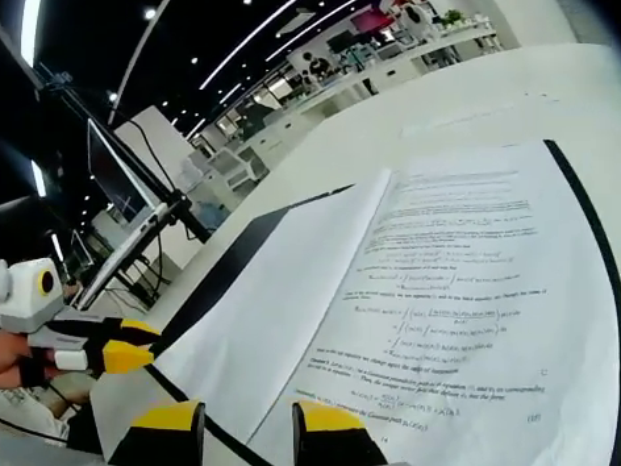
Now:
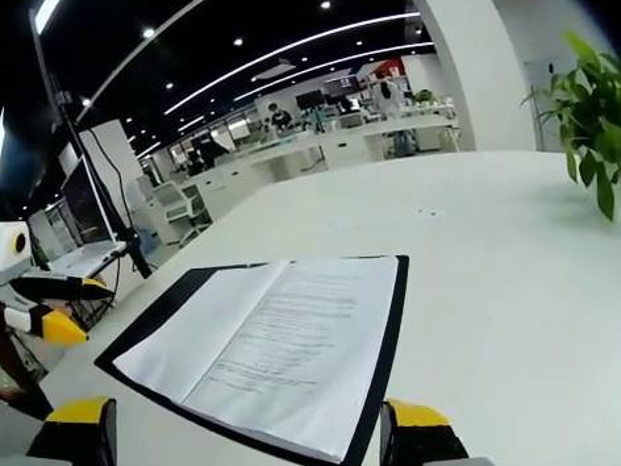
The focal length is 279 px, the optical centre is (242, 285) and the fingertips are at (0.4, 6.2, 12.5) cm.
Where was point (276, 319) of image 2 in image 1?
[407, 254]
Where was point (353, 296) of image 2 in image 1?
[520, 199]
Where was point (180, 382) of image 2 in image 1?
[249, 401]
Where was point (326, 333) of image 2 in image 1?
[513, 268]
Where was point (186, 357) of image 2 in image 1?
[257, 350]
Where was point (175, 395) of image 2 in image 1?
[240, 423]
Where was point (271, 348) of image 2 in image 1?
[415, 312]
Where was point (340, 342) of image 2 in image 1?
[547, 283]
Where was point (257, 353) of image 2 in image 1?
[387, 328]
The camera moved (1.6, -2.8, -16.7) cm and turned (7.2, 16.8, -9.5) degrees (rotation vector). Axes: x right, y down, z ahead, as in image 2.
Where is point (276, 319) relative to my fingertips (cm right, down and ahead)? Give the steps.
Match in image 1: (407, 254)
Lens distortion: too large to triangulate
Estimated depth ≈ 35.6 cm
Right of the camera = (x − centre x) × depth / focal length = (276 − 242) × 35.6 / 279 = 4.3 cm
Down from the camera = (y − centre y) × depth / focal length = (319 − 285) × 35.6 / 279 = 4.3 cm
Offset = (right, down, depth) − fingertips = (4.3, 4.3, 35.6) − (0.4, 6.2, 12.5) = (3.9, -1.9, 23.1) cm
Between the fingers? no
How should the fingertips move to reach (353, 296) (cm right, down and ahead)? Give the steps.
Match in image 1: (520, 199)
Lens distortion: too large to triangulate
Estimated depth ≈ 33.4 cm
Right of the camera ≈ 14.0 cm
Down from the camera ≈ 1.5 cm
Offset = (right, down, depth) − fingertips = (14.0, 1.5, 33.4) − (0.4, 6.2, 12.5) = (13.6, -4.7, 20.9) cm
Between the fingers? no
